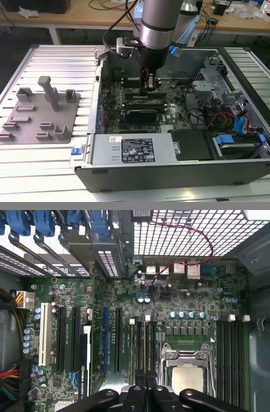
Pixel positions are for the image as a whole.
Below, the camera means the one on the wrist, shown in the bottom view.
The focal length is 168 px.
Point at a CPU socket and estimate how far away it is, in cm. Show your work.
Location: (185, 371)
Endpoints: (160, 369), (213, 369)
Size in the image = 213 − 160 = 53 px
Real size ≈ 7.6 cm
Distance = focal length × real size ÷ size in the image = 168 × 7.6 ÷ 53 = 24.1 cm
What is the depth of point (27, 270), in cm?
21.1
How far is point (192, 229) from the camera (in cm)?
13.4
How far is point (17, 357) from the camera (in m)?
0.23
